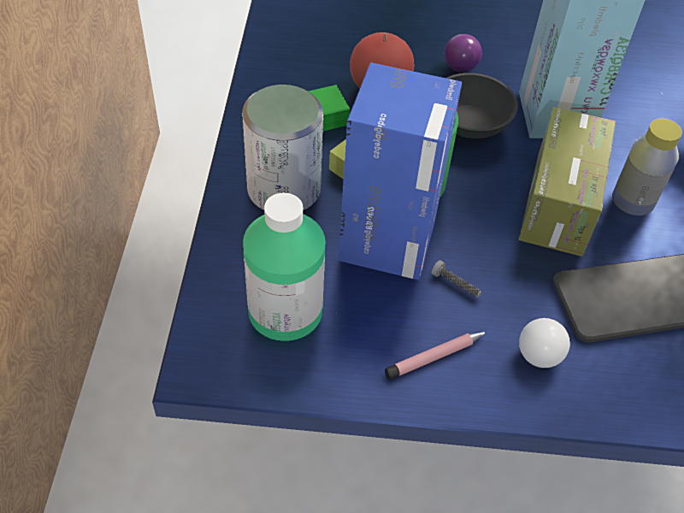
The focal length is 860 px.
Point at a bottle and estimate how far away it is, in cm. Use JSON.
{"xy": [648, 168], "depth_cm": 82.6}
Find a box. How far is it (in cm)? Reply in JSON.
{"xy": [569, 181], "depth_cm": 80.7}
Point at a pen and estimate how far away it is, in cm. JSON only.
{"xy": [431, 355], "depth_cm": 75.2}
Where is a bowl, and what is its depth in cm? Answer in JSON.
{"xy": [483, 105], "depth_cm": 96.0}
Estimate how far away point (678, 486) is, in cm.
134.2
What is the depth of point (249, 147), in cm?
80.2
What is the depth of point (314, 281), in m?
0.716
